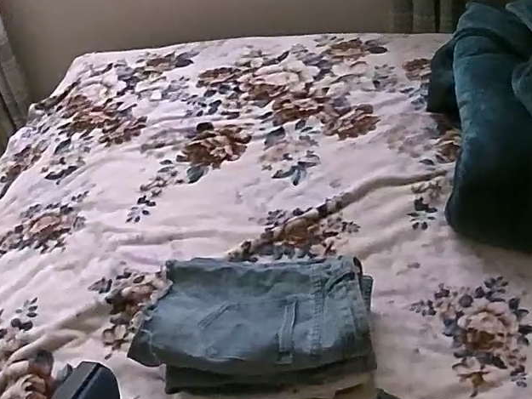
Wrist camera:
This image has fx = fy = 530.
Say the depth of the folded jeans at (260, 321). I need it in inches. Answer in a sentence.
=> Measured from the camera, the folded jeans at (260, 321) is 27.5 in away.
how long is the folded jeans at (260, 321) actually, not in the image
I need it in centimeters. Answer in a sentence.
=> A ruler laid along the folded jeans at (260, 321) would read about 30.0 cm.
